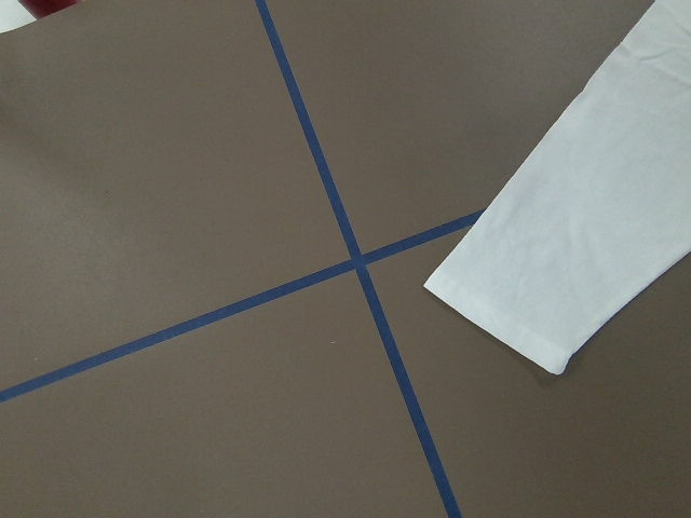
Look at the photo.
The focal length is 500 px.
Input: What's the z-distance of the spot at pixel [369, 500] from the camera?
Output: Around 0.401 meters.
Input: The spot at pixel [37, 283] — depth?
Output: Around 0.480 meters.
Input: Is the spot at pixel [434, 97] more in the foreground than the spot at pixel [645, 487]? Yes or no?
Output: No.
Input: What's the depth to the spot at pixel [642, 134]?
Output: Around 0.449 meters.
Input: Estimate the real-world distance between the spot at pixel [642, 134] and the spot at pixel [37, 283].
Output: Around 0.579 meters.
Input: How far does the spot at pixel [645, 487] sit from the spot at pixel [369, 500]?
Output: Around 0.211 meters.
